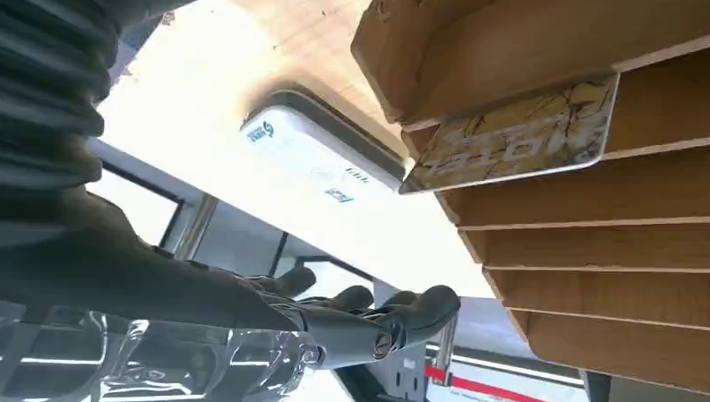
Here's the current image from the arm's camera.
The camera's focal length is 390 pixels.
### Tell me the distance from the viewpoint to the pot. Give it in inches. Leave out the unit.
no pot visible

### How far does the spot at pixel (x=467, y=172) lie from the point of view of this shot? Give it in inches. Leave out the unit.
3.9

### Where along the depth axis is the card, counting from the camera? Give it in inches. Leave out the unit.
3.9

